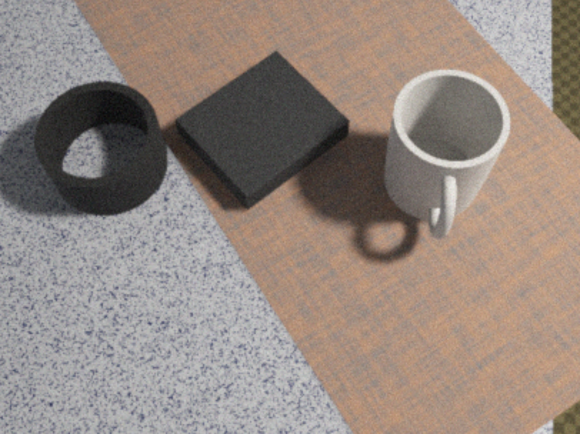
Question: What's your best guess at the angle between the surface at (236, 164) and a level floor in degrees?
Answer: 0°

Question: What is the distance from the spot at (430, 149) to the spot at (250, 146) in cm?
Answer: 14.1 cm

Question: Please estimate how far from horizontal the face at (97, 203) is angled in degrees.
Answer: 90°

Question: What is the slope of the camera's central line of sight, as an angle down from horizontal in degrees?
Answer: 65°

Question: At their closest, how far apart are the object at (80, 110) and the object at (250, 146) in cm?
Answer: 1.3 cm

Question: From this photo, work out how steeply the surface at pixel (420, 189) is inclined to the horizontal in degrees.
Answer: 88°

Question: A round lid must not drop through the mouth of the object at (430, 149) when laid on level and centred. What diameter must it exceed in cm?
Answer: 6.9 cm

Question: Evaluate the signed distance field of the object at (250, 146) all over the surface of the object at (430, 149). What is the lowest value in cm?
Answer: 3.7 cm

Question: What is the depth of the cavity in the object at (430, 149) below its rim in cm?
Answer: 8.1 cm

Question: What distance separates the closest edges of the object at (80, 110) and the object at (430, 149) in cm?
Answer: 16.8 cm

